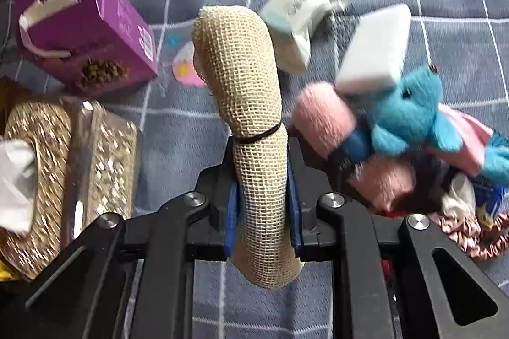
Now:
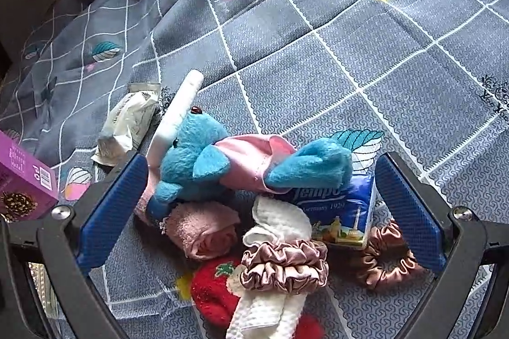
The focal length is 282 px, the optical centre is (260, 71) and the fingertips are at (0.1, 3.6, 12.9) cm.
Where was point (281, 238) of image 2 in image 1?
[468, 214]
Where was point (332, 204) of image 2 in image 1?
[485, 192]
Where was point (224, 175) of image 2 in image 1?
[459, 154]
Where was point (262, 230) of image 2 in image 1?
[460, 205]
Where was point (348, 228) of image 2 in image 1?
[487, 213]
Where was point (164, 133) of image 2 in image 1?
[394, 76]
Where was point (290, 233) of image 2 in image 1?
[471, 211]
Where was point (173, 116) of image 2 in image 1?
[396, 56]
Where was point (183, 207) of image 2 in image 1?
[385, 157]
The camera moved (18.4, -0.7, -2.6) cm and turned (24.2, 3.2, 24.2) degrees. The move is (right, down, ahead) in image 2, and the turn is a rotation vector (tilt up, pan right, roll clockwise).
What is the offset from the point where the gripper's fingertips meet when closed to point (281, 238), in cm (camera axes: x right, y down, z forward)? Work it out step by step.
Match in image 1: (468, 214)
Lens distortion: too large to triangulate
Depth by eye ≈ 14.4 cm
Right of the camera ≈ 1.2 cm
Down from the camera ≈ 9.8 cm
From the fingertips = (right, down, depth) - fingertips = (1.2, 9.8, 14.4) - (0.1, 3.6, 12.9) = (1.1, 6.2, 1.5) cm
Would the fingertips close on that exact spot? no
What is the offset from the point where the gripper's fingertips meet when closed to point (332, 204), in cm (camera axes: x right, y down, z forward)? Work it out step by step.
Match in image 1: (485, 192)
Lens distortion: too large to triangulate
Depth by eye ≈ 17.1 cm
Right of the camera ≈ 4.8 cm
Down from the camera ≈ 9.0 cm
From the fingertips = (right, down, depth) - fingertips = (4.8, 9.0, 17.1) - (0.1, 3.6, 12.9) = (4.7, 5.4, 4.2) cm
Would the fingertips close on that exact spot? no
